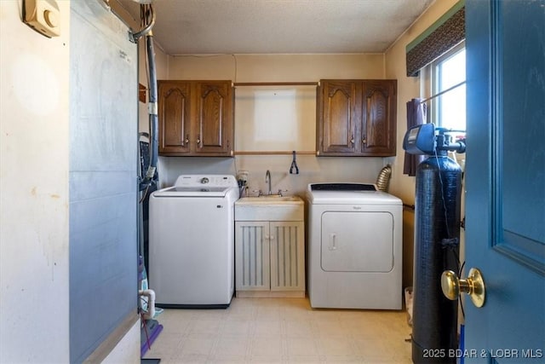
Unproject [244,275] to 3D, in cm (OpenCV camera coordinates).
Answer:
(-25, 86, 269)

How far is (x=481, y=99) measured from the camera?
0.64m

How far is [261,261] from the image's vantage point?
268 centimetres

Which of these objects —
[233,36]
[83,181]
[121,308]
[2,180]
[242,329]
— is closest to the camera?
[2,180]

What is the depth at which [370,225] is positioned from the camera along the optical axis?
2.39 metres

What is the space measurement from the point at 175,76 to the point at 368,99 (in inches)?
81.0

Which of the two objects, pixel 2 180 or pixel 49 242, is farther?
pixel 49 242

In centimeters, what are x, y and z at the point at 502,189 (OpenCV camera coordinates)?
(45, 2, 57)

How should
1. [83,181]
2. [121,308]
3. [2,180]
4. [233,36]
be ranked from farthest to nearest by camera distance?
[233,36] → [121,308] → [83,181] → [2,180]

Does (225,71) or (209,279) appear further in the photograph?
(225,71)

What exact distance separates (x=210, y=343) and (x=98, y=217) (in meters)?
1.42

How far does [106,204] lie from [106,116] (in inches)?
12.4

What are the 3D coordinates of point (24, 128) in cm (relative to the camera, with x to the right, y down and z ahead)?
(-57, -12, 68)

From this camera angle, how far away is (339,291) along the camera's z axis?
243 centimetres

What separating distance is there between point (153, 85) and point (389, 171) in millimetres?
2325

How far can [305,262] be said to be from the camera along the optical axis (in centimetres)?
276

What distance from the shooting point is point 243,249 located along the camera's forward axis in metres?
2.68

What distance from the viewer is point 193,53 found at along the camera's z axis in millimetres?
3145

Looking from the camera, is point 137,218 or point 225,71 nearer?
point 137,218

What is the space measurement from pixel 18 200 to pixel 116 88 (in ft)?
1.98

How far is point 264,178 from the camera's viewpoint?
10.6ft

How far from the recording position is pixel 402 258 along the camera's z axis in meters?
2.50

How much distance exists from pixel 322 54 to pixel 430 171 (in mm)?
2021
